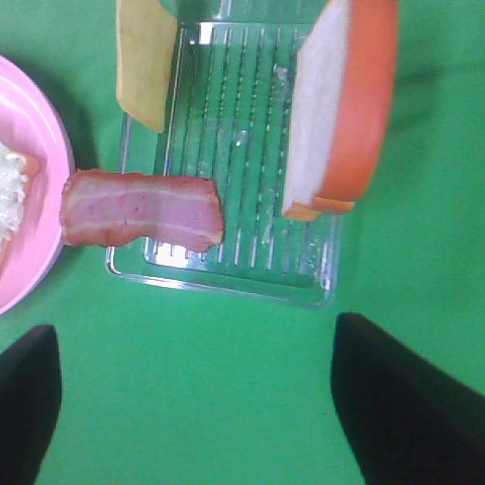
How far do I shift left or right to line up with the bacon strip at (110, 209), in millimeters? Approximately 42 millimeters left.
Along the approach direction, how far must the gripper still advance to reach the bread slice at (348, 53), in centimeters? Something like 10.1 centimeters.
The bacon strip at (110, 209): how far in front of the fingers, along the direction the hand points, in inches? The bacon strip at (110, 209): 7.0 inches.
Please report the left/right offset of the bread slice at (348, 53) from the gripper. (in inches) Maybe 2.5 inches right.
